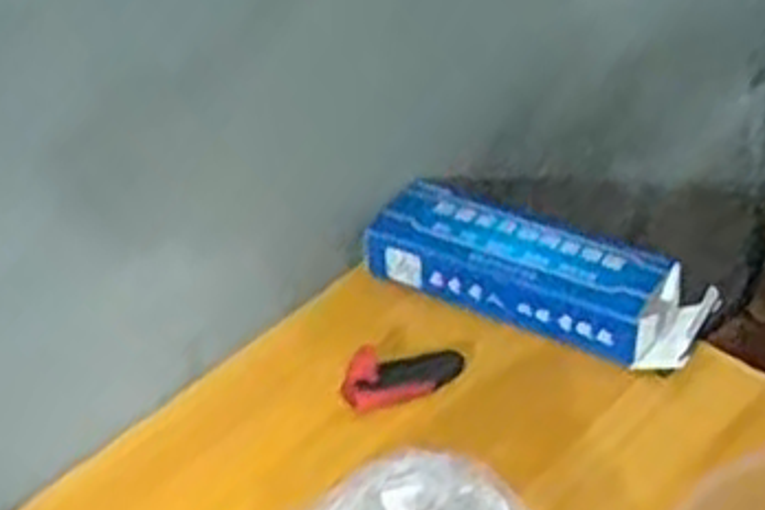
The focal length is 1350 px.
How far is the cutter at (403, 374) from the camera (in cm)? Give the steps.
Edge pixels: (346, 367), (462, 372)
True size parallel to the image plane: about 5.5 cm
Size in pixels = sqrt((462 - 346)^2 + (372 - 367)^2) = 116 px
Distance = focal length * true size / size in pixels = 1350 * 5.5 / 116 = 64.0 cm
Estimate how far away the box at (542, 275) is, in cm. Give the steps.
Edge pixels: (375, 216), (699, 333)
True size parallel to the image plane: about 17.4 cm
Size in pixels = sqrt((699 - 375)^2 + (333 - 216)^2) = 344 px
Distance = focal length * true size / size in pixels = 1350 * 17.4 / 344 = 68.3 cm
